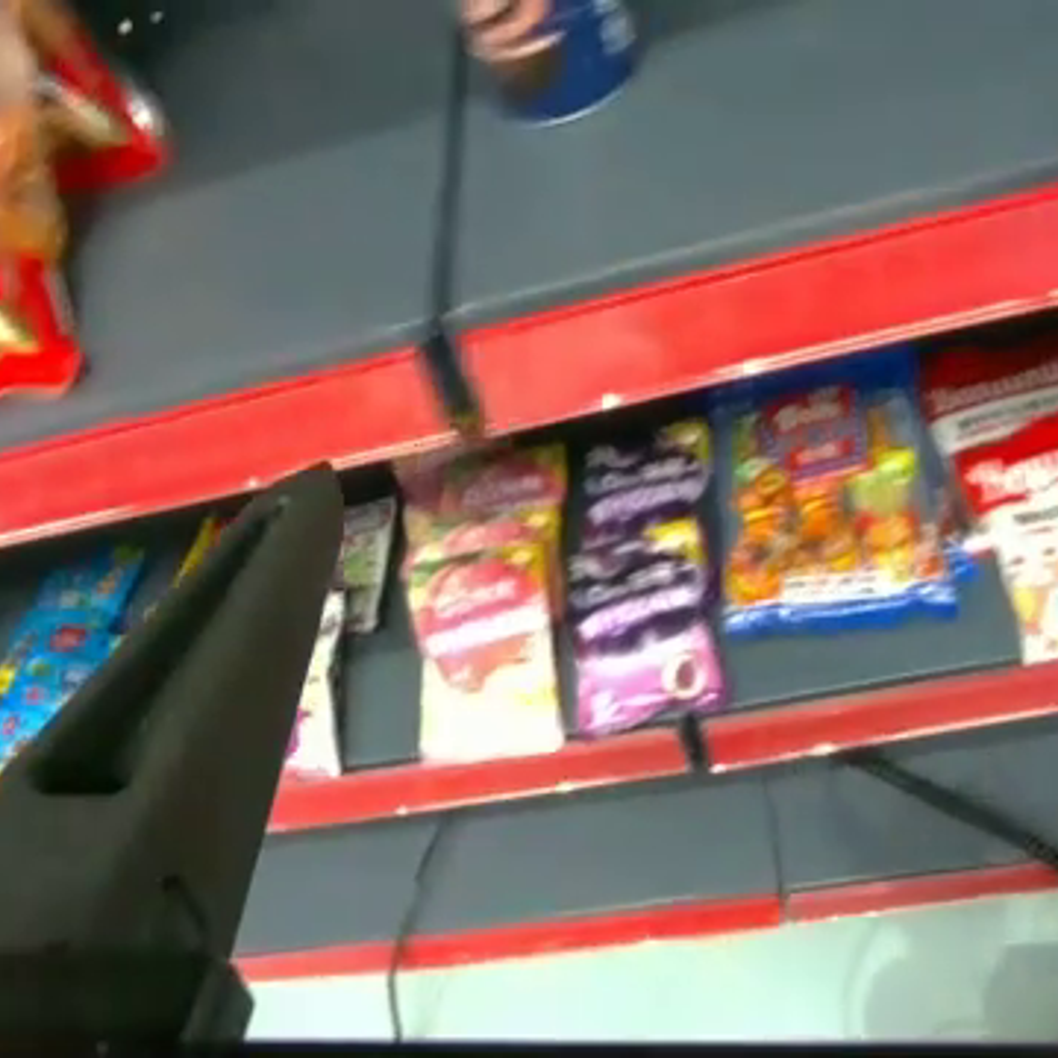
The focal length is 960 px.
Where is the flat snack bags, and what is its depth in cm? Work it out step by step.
Position in the image: (650, 559)
Endpoints: (569, 576), (712, 567)
Size in pixels = √((712 − 569)² + (576 − 567)²) = 143 px
Real size ≈ 11.4 cm
Depth = focal length × real size ÷ size in pixels = 960 × 11.4 ÷ 143 = 76.5 cm
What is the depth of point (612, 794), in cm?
106.1
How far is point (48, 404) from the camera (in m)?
0.382
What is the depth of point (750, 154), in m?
0.344
